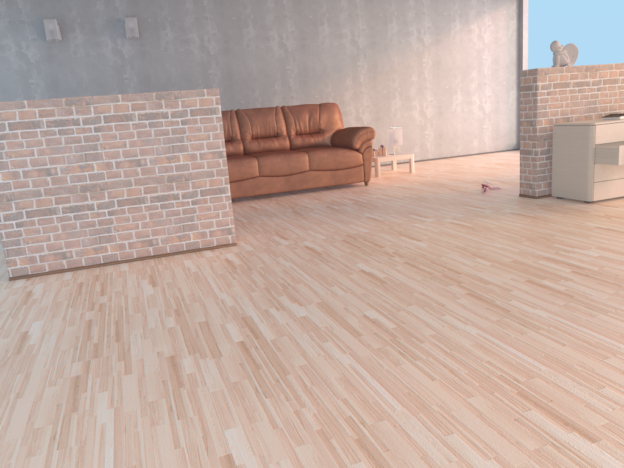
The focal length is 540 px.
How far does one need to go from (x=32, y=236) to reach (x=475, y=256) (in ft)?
8.67

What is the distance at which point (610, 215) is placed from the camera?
12.3ft

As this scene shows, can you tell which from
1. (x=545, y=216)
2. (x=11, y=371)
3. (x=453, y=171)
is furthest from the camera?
(x=453, y=171)

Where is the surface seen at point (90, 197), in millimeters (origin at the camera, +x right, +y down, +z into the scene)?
(-1383, -230, 3374)

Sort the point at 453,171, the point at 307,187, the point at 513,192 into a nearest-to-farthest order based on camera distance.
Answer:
the point at 513,192 < the point at 307,187 < the point at 453,171

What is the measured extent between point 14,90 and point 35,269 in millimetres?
3916

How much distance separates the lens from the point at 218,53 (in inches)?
275

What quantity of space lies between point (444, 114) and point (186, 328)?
22.4 feet

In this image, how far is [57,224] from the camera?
334 centimetres

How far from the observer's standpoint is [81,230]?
339 cm

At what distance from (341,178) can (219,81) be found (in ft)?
7.61

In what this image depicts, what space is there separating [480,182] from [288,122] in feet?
7.58

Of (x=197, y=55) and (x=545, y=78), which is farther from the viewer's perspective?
(x=197, y=55)

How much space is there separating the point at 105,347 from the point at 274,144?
4356 mm

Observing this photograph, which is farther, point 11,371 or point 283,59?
point 283,59

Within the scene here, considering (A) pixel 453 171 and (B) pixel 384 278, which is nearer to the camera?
(B) pixel 384 278

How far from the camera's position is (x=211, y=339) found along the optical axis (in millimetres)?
2171

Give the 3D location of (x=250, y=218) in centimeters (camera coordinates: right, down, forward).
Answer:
(-54, -14, 471)

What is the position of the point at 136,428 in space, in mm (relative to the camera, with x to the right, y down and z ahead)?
(-511, 566, 1570)

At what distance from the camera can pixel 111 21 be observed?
650 cm

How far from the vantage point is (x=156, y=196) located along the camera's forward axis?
138 inches

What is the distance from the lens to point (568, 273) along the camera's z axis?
2605 mm

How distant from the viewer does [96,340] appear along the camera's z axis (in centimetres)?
226
